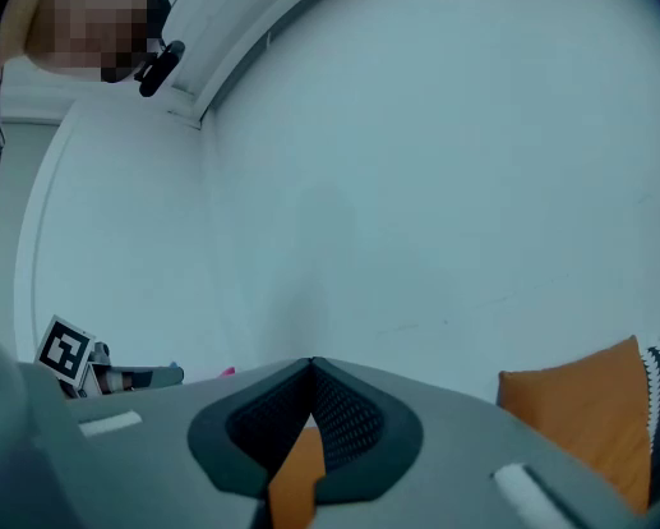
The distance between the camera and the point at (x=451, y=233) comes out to 44 centimetres.
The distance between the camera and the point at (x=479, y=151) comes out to 38 centimetres.
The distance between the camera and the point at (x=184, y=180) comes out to 98 centimetres.
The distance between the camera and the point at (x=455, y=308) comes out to 44 centimetres.
